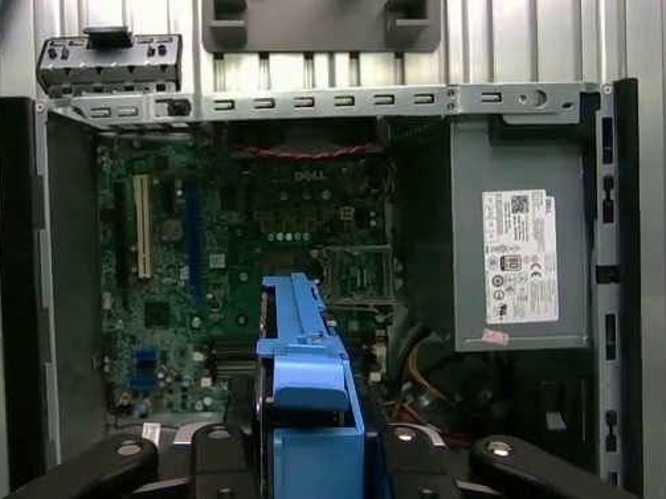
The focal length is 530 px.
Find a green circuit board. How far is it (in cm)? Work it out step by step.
Pixel: (200, 221)
Edges: (102, 277), (393, 265)
Span in the image = sqrt((393 - 102)**2 + (277 - 265)**2) = 291 px
Real span ~ 24.5 cm
Distance from the camera = focal length * real span / span in the image = 530 * 24.5 / 291 = 44.6 cm
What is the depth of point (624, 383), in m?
0.296
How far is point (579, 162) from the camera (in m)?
0.303
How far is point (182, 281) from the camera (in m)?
0.446
